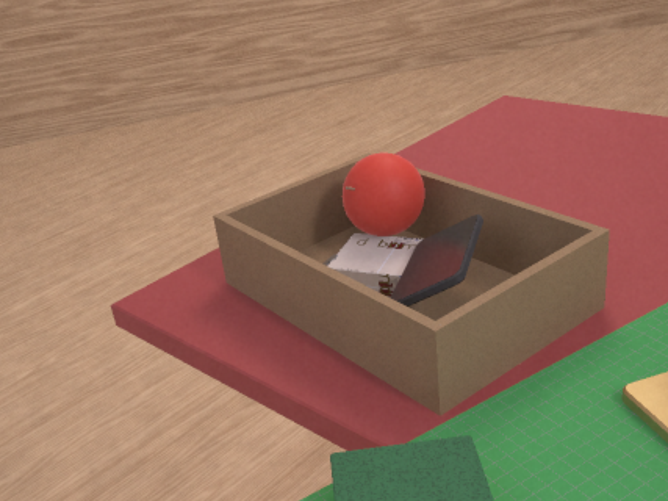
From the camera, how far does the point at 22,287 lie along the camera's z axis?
7.625ft

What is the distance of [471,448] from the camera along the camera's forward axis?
505 mm

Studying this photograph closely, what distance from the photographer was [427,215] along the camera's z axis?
815 mm

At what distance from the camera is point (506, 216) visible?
72.8cm

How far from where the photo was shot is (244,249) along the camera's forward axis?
29.08 inches

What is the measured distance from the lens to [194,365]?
715mm

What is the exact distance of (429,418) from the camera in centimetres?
58.3

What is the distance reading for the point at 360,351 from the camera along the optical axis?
2.102ft
